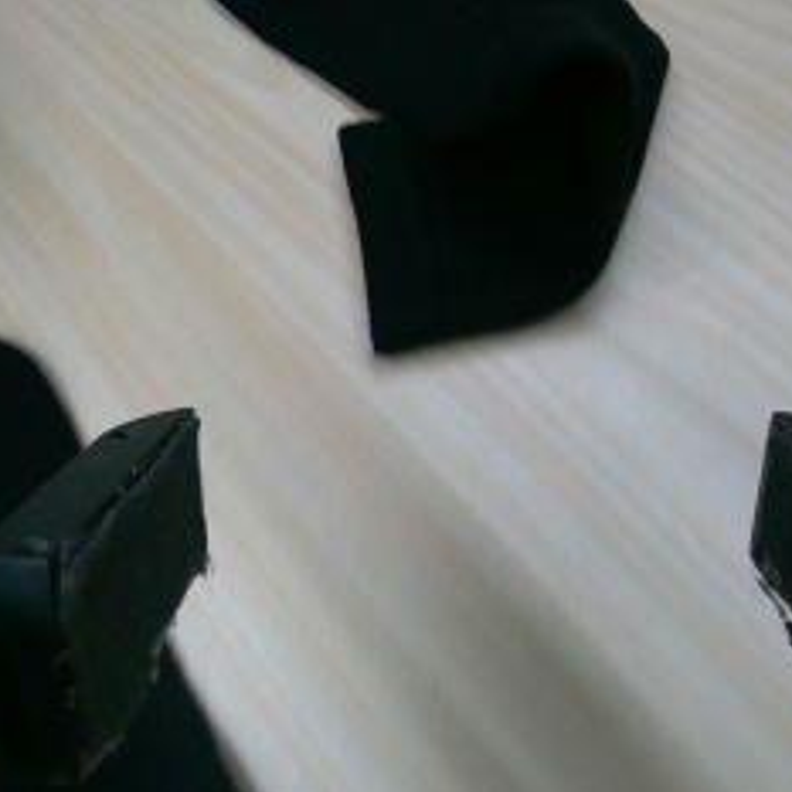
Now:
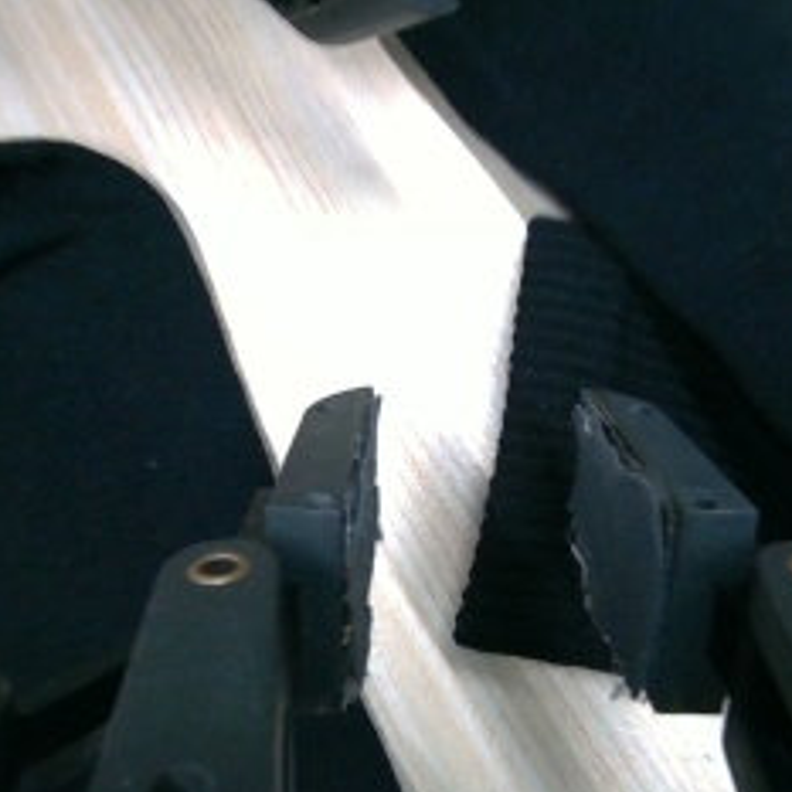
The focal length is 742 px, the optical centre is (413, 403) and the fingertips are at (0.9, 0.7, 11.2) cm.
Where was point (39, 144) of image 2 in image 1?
out of view
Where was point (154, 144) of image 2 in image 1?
[30, 324]
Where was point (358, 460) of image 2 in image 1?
[119, 496]
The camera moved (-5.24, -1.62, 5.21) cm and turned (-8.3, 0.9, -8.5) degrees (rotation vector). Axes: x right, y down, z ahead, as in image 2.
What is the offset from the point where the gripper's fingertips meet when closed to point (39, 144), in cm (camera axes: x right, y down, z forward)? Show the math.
Same point in image 1: out of view, so can't triangulate
Depth ≈ 13.8 cm
Right of the camera = (x − centre x) × depth / focal length = (39 − 413) × 13.8 / 742 = -7.0 cm
Down from the camera = (y − centre y) × depth / focal length = (144 − 403) × 13.8 / 742 = -4.8 cm
Offset = (right, down, depth) − fingertips = (-7.0, -4.8, 13.8) − (0.9, 0.7, 11.2) = (-7.9, -5.5, 2.6) cm
Would closing now pinch that exact spot? no
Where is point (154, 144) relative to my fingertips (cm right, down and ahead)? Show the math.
Same point in image 1: (30, 324)
Lens distortion: small
With the camera's turn undone = (30, 324) rotated by (8.3, -0.9, 8.5) degrees = (27, 152)
Parallax in x = 27 − 154 = -127 px
Pixels from centre = 27 − 413 = -386 px
Depth = (focal length × move right − pixels from centre × move ahead) / parallax = (742 × (-5.24) − (-386) × 5.21) / (-127) = (-3888.08 − (-2011.06)) / (-127) = -1877.02 / (-127) = 14.8 cm
Right of the camera = (x − centre x) × depth / focal length = (154 − 413) × 14.8 / 742 = -5.2 cm
Down from the camera = (y − centre y) × depth / focal length = (144 − 403) × 14.8 / 742 = -5.2 cm
Offset = (right, down, depth) − fingertips = (-5.2, -5.2, 14.8) − (0.9, 0.7, 11.2) = (-6.1, -5.9, 3.6) cm
Would closing now pinch that exact spot? no
